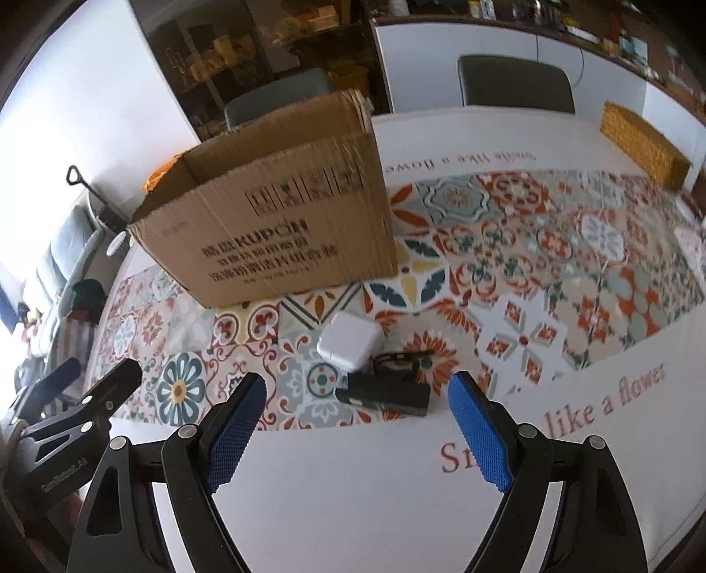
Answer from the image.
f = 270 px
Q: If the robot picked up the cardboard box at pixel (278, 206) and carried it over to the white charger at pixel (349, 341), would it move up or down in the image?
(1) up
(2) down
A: (2)
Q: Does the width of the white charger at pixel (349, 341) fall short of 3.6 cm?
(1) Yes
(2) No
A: (2)
